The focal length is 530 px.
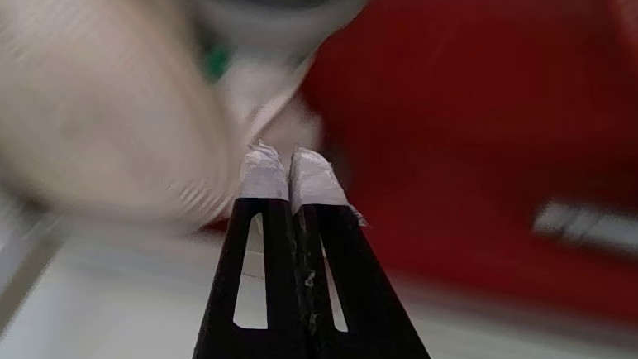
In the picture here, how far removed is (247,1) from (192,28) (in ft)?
0.158

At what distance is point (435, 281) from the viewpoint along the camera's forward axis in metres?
0.427

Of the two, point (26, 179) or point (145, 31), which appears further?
point (26, 179)

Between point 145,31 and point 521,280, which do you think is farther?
point 521,280

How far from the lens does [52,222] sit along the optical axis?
0.422 metres

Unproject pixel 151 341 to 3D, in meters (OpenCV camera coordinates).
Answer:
(-0.120, 0.116, 0.374)

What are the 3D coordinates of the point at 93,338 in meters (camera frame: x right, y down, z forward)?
(-0.165, 0.117, 0.376)

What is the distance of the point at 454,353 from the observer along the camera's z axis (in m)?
0.369

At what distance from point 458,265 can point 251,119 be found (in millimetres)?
203

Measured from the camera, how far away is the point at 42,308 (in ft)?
1.275

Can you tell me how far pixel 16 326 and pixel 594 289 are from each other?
0.423 metres

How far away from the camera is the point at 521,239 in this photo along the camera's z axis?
43.1cm

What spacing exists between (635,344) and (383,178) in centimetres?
20.5

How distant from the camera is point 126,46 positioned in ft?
0.887

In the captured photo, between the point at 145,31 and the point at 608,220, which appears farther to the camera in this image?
the point at 608,220

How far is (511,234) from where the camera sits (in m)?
0.433

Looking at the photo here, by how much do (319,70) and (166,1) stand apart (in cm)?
17.5

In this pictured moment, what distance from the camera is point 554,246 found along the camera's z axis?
1.387ft

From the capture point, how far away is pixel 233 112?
1.073ft

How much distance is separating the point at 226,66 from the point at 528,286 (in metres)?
0.272

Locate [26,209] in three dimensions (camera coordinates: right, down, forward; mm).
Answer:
(-241, 25, 418)
